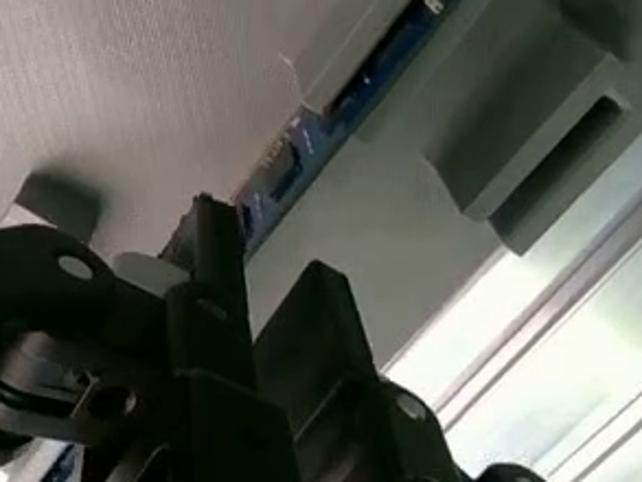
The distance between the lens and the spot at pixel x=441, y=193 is 185 mm.
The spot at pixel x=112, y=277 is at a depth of 118 mm.
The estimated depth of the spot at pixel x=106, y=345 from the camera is 107 mm.
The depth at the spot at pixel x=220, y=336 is 117 mm.
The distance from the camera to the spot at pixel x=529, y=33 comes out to 173 mm.
